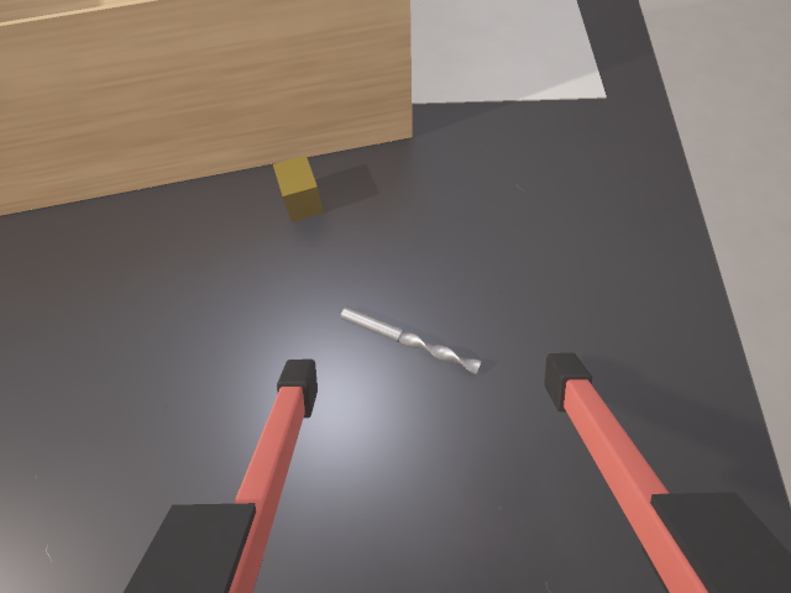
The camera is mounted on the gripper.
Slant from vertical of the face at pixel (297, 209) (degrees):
0 degrees
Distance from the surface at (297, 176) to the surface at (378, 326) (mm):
96 millimetres
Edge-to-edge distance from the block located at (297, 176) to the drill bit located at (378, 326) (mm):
65 millimetres
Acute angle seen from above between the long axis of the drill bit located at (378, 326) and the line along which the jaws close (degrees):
26 degrees
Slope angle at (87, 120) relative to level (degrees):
90 degrees
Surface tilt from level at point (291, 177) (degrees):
0 degrees
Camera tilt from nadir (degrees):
30 degrees
